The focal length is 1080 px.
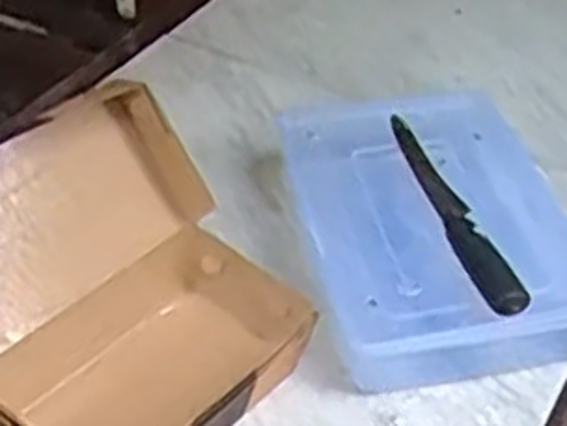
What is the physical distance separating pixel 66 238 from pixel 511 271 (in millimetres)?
291

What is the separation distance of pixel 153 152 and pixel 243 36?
0.37m

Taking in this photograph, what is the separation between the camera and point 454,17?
109.2 centimetres

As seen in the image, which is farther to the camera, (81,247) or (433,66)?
(433,66)

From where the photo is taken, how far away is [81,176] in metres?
0.71

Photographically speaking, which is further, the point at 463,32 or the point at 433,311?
the point at 463,32

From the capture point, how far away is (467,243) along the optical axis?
0.75 meters

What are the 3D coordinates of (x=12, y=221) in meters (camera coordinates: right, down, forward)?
(-0.159, 0.005, 0.671)

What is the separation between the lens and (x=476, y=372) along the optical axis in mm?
733

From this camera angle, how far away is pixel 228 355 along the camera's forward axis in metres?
0.73

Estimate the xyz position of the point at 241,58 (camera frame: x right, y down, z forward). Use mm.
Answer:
(-39, -147, 1051)

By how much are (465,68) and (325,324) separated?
394 millimetres

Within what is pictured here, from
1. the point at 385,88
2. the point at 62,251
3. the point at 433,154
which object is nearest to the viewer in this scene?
the point at 62,251

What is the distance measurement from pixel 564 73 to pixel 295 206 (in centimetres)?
32.9

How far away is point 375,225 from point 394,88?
22.0cm

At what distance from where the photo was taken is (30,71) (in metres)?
1.74

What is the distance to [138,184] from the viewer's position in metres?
0.73

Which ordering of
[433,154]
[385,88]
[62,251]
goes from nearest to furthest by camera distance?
[62,251] → [433,154] → [385,88]

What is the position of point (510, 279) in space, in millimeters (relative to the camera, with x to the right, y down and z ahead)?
(152, 45, 718)

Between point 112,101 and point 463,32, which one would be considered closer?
point 112,101

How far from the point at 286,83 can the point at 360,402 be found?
39.2cm

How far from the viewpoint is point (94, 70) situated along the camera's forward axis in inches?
41.93

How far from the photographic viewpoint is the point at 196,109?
0.97 metres
